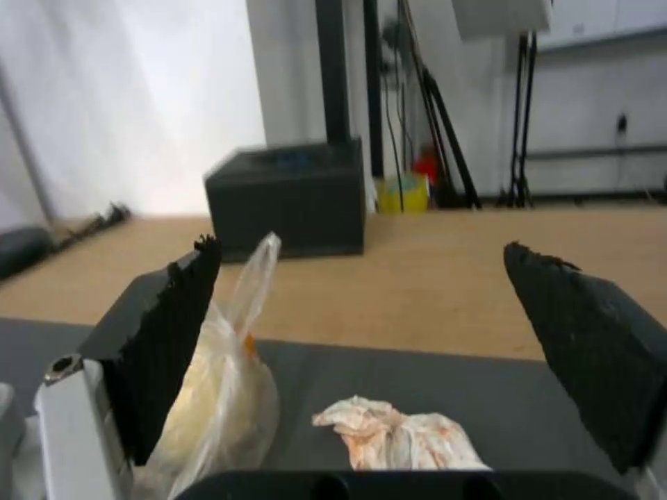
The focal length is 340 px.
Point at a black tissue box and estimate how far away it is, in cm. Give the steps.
Location: (287, 194)
Edge pixels: (209, 206), (364, 195)
Apparent span = √((364 - 209)² + (206 - 195)²) = 155 px
True span ≈ 19.2 cm
Depth = focal length × true span / apparent span = 340 × 19.2 / 155 = 42.1 cm
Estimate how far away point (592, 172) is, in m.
2.38
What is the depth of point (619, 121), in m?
2.27
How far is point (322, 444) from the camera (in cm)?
23.5
